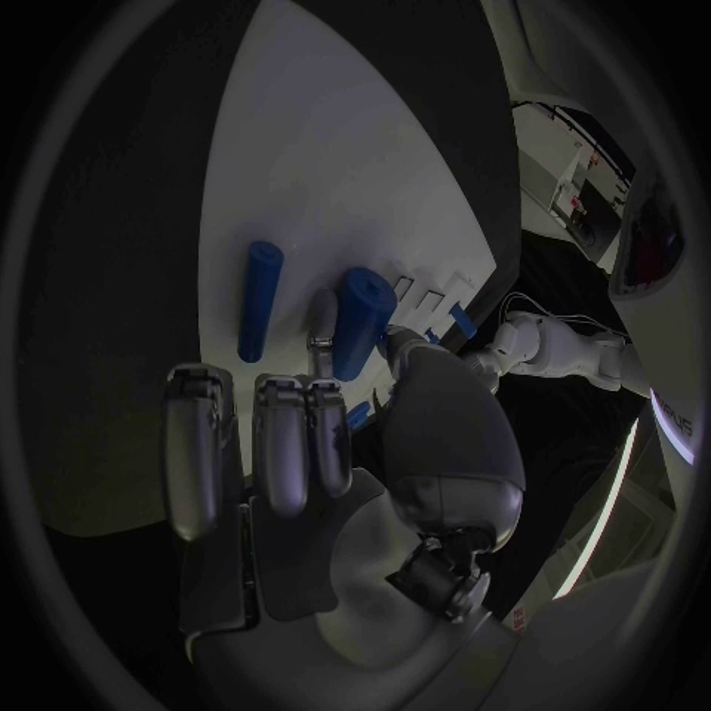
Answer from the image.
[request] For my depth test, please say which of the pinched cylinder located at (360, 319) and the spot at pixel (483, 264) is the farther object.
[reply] The spot at pixel (483, 264) is further away.
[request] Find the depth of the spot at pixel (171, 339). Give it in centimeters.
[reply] Roughly 7.5cm from the viewpoint.
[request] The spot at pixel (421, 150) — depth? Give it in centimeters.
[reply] I'd estimate 8.1cm.
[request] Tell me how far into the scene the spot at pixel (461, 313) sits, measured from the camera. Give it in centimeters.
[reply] Somewhere near 24.2cm.
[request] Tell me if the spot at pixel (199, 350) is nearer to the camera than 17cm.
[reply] Yes.
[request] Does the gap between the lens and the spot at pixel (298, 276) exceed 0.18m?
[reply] No.
